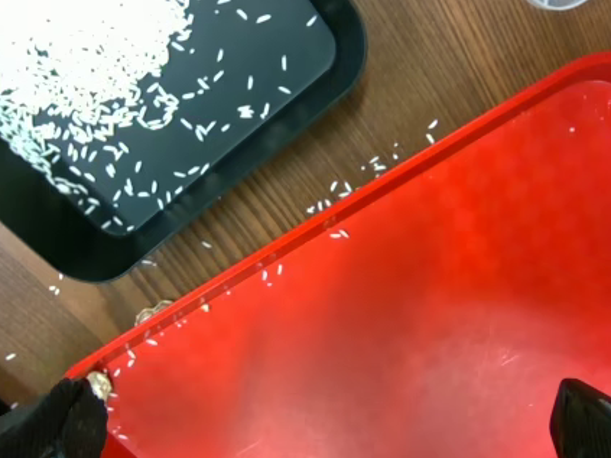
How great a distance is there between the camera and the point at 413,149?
0.26 metres

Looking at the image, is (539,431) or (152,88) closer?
(152,88)

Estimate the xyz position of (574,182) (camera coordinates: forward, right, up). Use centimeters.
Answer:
(26.4, 15.6, 2.7)

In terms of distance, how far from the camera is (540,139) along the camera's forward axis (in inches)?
10.03

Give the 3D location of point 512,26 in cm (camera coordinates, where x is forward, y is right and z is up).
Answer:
(23.7, 10.6, 10.4)

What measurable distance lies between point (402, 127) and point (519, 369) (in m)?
0.18

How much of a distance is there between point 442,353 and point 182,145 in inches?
8.10

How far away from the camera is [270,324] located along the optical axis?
291mm

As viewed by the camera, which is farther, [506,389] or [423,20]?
[506,389]

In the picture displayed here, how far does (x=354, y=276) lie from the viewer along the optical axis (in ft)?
0.92

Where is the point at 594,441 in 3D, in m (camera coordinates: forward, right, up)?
(0.077, 0.050, -0.037)

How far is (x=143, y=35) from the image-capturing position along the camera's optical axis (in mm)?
233

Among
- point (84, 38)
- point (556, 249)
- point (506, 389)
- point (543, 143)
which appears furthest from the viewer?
point (506, 389)

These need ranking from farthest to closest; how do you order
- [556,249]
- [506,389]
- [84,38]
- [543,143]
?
[506,389], [556,249], [543,143], [84,38]

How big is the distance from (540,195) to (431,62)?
0.332 ft

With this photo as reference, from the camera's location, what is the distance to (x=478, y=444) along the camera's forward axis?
330mm

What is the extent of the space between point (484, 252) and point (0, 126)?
0.28m

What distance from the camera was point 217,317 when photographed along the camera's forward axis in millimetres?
289

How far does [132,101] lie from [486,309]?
23.9 cm

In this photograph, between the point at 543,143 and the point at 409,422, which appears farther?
the point at 409,422

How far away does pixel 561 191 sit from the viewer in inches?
10.45

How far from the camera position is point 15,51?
23.5 centimetres

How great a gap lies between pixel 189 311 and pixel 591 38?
27.1 centimetres
